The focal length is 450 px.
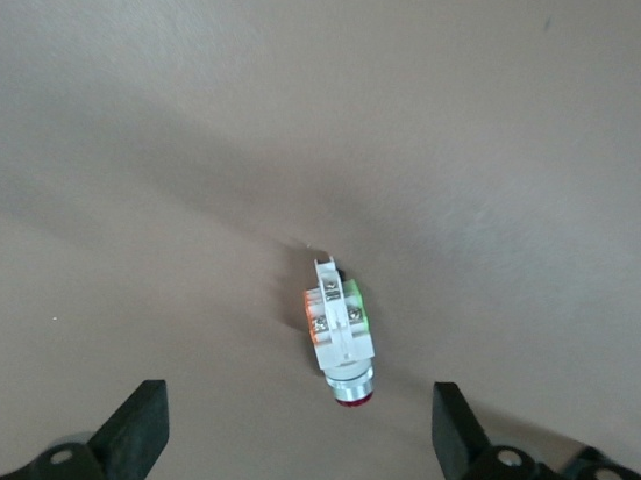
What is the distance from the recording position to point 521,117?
0.248m

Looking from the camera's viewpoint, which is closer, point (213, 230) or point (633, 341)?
point (213, 230)

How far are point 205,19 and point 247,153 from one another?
0.067 metres

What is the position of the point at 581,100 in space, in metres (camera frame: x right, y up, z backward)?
(0.146, 0.078, -0.248)

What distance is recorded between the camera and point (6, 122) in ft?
0.728

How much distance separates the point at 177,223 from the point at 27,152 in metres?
0.080

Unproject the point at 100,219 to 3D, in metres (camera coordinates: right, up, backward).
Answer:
(-0.117, 0.011, -0.241)

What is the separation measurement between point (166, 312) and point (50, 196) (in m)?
0.086

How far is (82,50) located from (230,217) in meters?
0.107

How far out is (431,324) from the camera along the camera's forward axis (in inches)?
11.04

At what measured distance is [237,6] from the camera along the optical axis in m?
0.217

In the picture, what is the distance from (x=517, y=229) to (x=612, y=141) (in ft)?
0.242

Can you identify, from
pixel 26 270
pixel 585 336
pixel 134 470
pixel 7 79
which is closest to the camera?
pixel 134 470

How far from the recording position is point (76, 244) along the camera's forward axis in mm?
243

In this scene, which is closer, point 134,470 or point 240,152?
point 134,470

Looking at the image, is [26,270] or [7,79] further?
[26,270]

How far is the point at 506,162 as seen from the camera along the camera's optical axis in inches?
10.01

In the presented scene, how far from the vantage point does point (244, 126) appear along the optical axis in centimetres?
23.4

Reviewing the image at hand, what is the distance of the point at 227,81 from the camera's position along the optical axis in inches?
8.93

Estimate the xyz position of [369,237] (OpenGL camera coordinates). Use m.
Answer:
(0.028, 0.001, -0.259)

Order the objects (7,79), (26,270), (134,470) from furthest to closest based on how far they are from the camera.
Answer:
(26,270), (7,79), (134,470)

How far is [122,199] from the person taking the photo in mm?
239

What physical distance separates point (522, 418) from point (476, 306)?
0.324 ft
